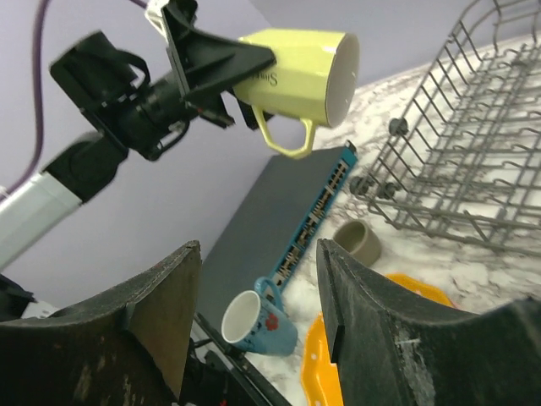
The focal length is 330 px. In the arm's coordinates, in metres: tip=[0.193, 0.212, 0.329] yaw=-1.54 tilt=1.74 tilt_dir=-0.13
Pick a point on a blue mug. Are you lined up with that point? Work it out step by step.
Blue mug: pixel (258, 321)
Spot straight below the gripper: below the image
Error right in the image ≈ -0.219 m
Error up in the image ≈ 0.171 m
Image right, in the arm's axes = (cos(yaw), sin(yaw)) = (cos(-1.54), sin(-1.54)) = (0.031, -1.000)
Image up, in the arm's axes = (-sin(yaw), cos(yaw)) = (1.000, 0.031)
Move = error right × image right + error up × image up = -0.219 × (0.031, -1.000) + 0.171 × (1.000, 0.031) = (0.164, 0.224) m
Target = tip + move = (0.193, 0.212) + (0.164, 0.224) = (0.357, 0.436) m
Distance to move = √(0.164² + 0.224²) = 0.278 m
Lined up (within 0.02 m)? 0.278 ≥ 0.02, so no
